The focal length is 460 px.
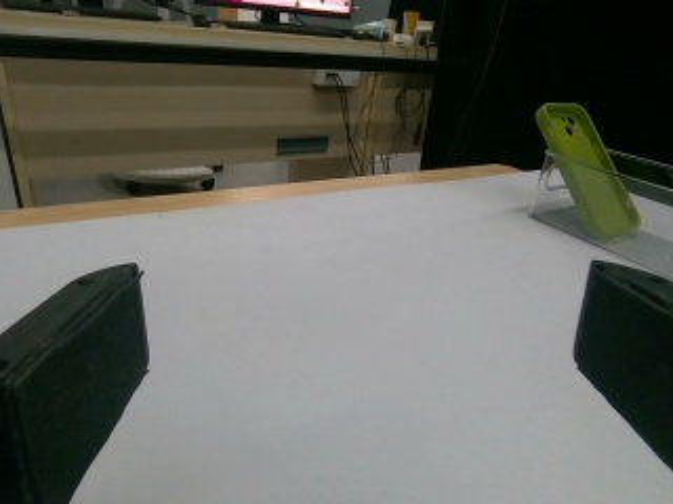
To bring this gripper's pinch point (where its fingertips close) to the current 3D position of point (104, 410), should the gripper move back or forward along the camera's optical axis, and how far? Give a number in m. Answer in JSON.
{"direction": "back", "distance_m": 0.041}

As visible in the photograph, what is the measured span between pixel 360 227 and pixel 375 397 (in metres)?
0.223

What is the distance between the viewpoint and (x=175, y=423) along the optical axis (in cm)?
20.5

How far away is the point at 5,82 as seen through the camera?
43.51 inches

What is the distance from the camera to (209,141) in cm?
146.9

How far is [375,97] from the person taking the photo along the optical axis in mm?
1674

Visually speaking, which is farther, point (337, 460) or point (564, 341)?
point (564, 341)

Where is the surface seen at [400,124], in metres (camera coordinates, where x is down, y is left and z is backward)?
(-0.495, -0.246, -1.788)

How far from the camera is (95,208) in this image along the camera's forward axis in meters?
0.453

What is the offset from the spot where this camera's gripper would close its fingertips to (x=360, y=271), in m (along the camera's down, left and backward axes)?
(0.008, -0.015, -0.243)

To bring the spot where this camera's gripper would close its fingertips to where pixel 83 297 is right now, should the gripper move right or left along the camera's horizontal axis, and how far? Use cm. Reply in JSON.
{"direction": "left", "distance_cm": 4.5}

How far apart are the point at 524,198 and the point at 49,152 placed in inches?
49.38

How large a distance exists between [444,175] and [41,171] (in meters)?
1.149

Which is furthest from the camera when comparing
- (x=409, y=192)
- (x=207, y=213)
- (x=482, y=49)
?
(x=482, y=49)

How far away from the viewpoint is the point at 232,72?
140.2 centimetres

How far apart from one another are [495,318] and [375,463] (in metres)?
0.157

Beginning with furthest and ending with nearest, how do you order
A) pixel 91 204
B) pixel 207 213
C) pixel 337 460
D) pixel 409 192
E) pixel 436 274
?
pixel 409 192, pixel 91 204, pixel 207 213, pixel 436 274, pixel 337 460

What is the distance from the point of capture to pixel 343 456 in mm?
201

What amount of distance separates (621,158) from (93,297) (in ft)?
1.833

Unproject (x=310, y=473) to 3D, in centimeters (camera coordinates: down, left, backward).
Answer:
(9.3, 1.1, -19.1)

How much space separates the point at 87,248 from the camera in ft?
1.111

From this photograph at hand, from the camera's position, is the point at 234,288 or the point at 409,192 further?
the point at 409,192

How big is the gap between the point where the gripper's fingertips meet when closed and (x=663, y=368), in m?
0.063

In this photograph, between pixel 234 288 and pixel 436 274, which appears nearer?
pixel 234 288

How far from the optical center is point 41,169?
1.247 m

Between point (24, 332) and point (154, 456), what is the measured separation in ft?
0.495

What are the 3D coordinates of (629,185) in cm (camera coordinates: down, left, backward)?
(-6.0, -26.3, -42.2)
